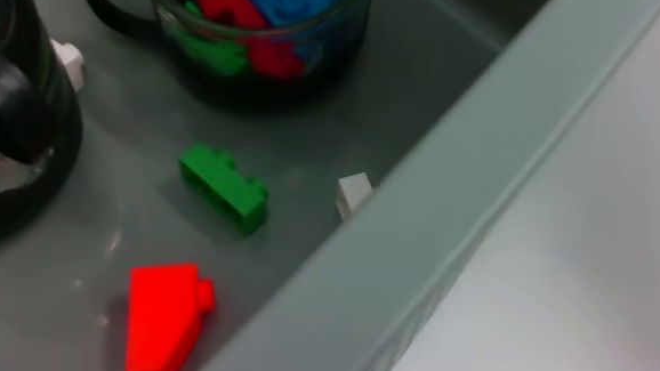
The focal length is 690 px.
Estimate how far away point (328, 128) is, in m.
0.238
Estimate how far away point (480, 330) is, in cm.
22.2
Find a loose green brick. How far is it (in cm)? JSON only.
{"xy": [225, 188], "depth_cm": 20.9}
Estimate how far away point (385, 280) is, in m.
0.064
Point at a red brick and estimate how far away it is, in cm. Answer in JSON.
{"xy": [161, 319], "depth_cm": 18.8}
